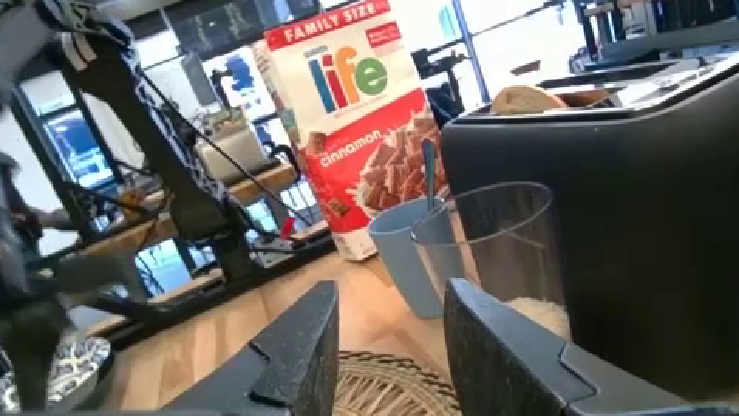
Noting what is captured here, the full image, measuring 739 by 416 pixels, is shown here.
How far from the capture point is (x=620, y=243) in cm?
27.6

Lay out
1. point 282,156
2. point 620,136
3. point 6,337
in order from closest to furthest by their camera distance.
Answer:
point 620,136, point 6,337, point 282,156

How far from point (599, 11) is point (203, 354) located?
379.6cm

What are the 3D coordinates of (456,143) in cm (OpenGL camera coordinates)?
(6.3, 4.7, -37.0)

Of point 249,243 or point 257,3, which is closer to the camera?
point 249,243

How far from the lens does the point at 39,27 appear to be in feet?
1.499

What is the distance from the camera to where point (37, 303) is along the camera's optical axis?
31.4cm

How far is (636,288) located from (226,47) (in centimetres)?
422.5

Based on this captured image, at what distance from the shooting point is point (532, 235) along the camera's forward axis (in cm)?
26.5

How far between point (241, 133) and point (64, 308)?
1600 mm

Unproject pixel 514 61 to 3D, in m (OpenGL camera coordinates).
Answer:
(1.283, 1.304, -4.547)

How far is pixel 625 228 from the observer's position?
269 mm

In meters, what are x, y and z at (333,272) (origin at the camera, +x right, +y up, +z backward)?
(-0.051, -0.091, -0.696)

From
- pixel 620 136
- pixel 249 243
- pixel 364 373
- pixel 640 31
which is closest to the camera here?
pixel 620 136

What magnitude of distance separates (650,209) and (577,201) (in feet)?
0.140

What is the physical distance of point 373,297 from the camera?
57.6 centimetres

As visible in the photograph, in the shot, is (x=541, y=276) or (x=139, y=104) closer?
(x=541, y=276)

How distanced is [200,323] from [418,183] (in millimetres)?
366

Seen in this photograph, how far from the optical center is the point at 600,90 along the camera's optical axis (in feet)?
1.073

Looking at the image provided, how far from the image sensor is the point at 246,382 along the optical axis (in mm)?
62

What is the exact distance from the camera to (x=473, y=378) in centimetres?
9.5

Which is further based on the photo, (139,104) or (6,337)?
(139,104)

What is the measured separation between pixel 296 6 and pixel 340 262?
388.5 cm
